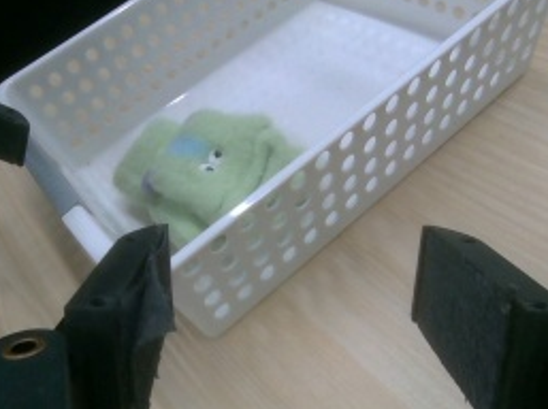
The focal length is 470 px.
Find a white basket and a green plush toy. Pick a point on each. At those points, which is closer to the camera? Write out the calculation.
White basket: at (369, 54), depth ~ 34.3 cm
Green plush toy: at (199, 162), depth ~ 26.1 cm
Comparison: 26.1 < 34.3
Closer to the camera: green plush toy
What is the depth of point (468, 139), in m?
0.275
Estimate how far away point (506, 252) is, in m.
0.231
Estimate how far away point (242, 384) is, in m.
0.229
